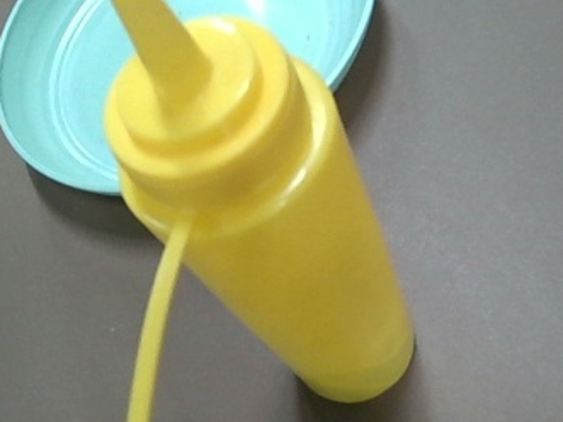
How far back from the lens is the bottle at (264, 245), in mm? 136 mm
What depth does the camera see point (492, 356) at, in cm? 23.2 cm
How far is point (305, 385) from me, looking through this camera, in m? 0.249 m
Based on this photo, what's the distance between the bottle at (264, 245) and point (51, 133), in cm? 23.2 cm
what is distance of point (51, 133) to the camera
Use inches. 13.2 in
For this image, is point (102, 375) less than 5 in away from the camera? no
